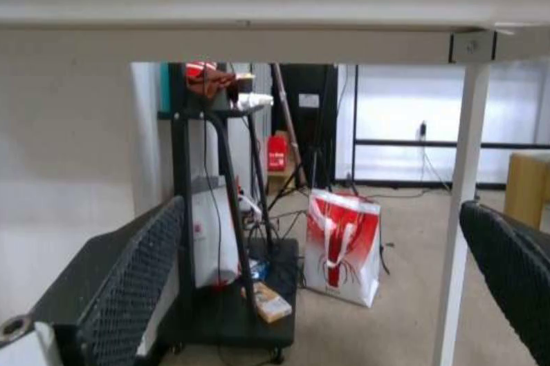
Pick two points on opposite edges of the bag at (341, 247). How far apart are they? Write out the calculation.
Physical size ~ 29.1 cm
Edges: (306, 245), (378, 250)
Apparent size = sqrt((378 - 306)**2 + (250 - 245)**2) = 72 px
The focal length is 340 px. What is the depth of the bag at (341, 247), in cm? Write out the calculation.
Depth = focal length * physical size / apparent size = 340 * 29.1 / 72 = 137.4 cm
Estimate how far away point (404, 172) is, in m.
2.968
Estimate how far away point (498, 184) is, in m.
2.940
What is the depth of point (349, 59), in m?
0.705
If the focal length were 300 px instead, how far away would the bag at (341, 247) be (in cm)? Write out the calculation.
Depth = focal length * physical size / apparent size = 300 * 29.1 / 72 = 121.2 cm
